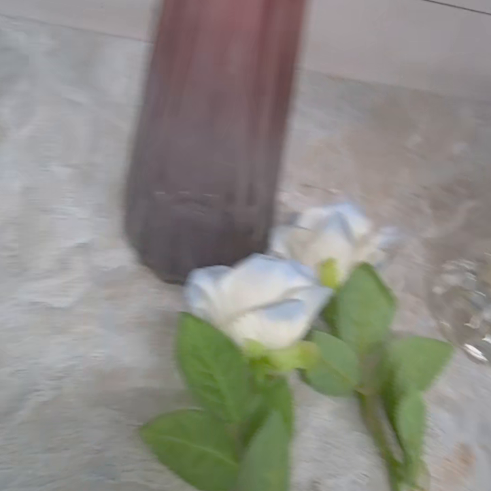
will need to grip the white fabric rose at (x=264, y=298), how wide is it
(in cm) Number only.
6.1
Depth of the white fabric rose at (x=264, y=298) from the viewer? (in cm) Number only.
24.4
